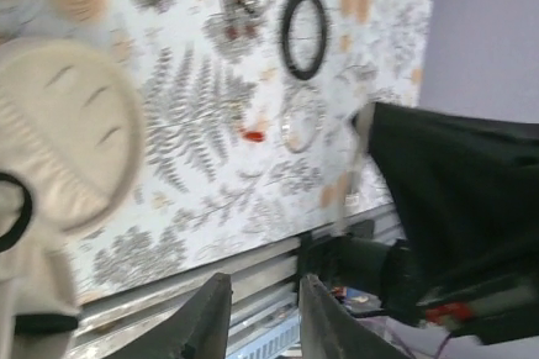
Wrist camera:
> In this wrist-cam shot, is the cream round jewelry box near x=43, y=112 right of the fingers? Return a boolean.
False
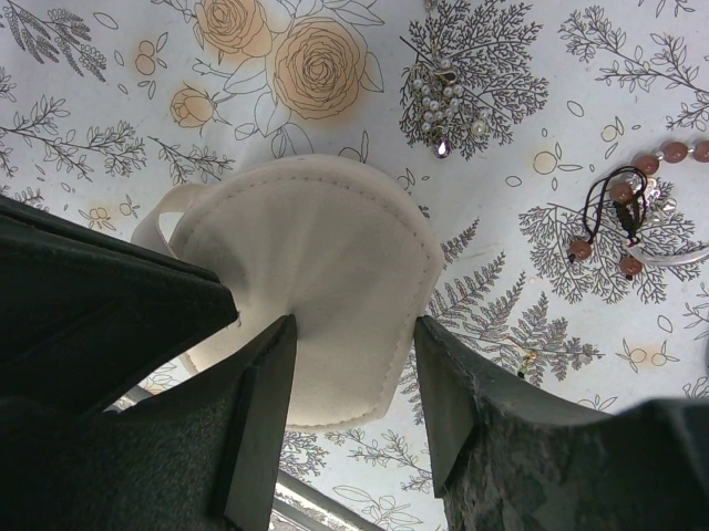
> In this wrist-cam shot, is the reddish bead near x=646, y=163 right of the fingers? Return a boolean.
True
